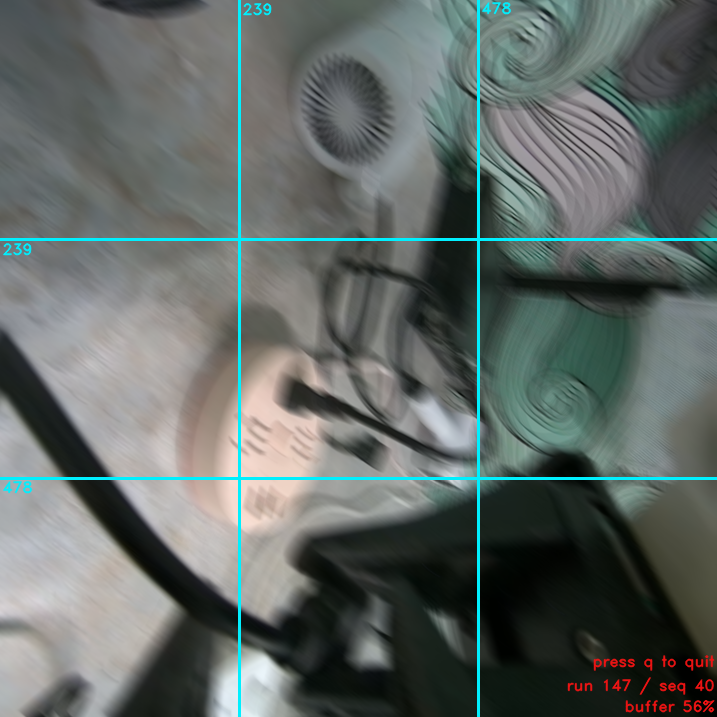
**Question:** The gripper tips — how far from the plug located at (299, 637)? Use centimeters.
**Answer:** around 0.8 centimeters

